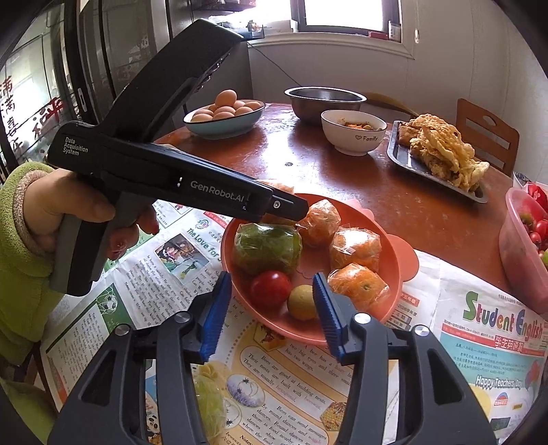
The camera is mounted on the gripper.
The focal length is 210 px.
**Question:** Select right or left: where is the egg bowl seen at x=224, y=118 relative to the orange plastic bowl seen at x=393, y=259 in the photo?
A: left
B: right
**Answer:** A: left

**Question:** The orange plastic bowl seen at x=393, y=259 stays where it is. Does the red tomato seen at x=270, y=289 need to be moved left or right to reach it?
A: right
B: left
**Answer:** A: right

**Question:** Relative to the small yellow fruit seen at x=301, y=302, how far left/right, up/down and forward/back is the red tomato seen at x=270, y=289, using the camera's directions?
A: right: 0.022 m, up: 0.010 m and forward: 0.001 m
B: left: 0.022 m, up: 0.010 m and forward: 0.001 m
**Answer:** B: left: 0.022 m, up: 0.010 m and forward: 0.001 m

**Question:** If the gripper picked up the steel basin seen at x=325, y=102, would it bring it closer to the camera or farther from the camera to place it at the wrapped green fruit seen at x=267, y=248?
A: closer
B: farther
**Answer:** A: closer

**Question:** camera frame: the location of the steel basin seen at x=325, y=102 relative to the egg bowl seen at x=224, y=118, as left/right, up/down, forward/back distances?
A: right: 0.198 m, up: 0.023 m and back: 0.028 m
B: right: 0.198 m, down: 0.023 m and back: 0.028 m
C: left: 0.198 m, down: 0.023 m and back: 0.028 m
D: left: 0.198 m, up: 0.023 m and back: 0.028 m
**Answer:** A: right: 0.198 m, up: 0.023 m and back: 0.028 m

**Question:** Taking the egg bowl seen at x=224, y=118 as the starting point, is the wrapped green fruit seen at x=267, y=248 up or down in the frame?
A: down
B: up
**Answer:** A: down

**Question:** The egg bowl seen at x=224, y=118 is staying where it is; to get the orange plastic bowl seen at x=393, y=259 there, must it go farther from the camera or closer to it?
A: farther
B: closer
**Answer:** A: farther

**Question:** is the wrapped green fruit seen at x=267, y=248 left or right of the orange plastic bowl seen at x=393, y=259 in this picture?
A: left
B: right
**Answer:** A: left

